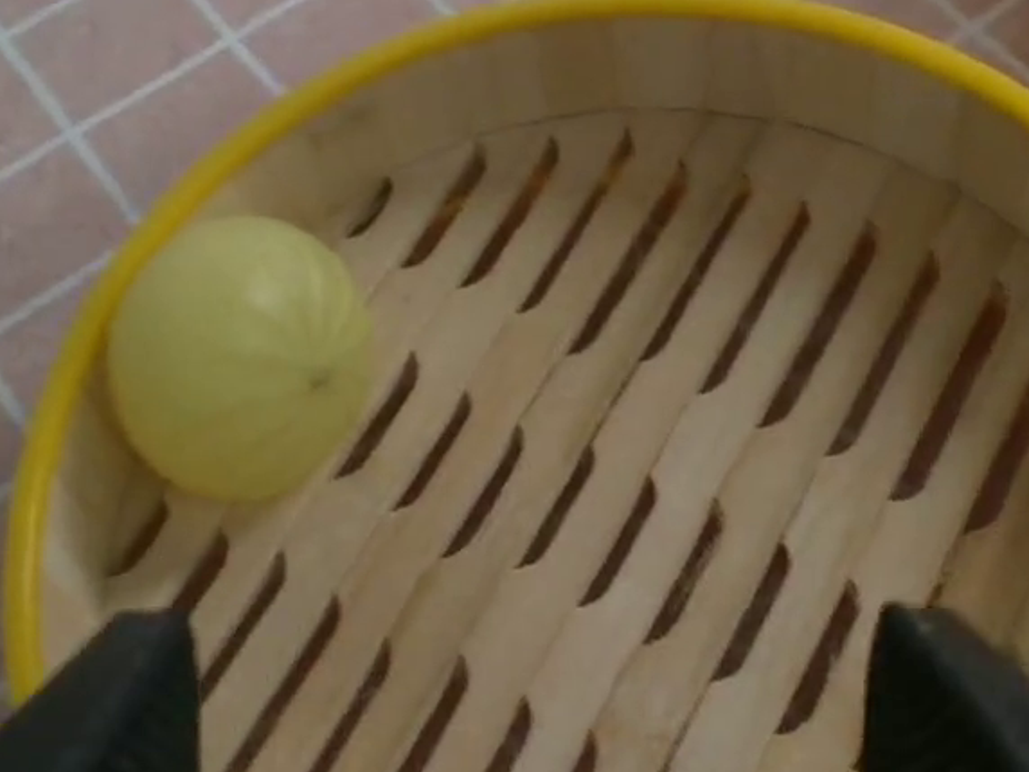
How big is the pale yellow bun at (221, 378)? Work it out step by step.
Actual span ≈ 5.4 cm
Endpoints: (142, 458), (340, 260)
Span in pixels = √((340 − 142)² + (458 − 260)²) = 280 px
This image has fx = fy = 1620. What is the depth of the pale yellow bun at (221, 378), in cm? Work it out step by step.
Depth = focal length × actual span / span in pixels = 1620 × 5.4 / 280 = 31.2 cm
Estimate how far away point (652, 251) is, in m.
0.348
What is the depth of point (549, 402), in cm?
33.2
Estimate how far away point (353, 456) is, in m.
0.333
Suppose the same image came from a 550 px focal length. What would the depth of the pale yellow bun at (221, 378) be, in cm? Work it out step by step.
Depth = focal length × actual span / span in pixels = 550 × 5.4 / 280 = 10.6 cm
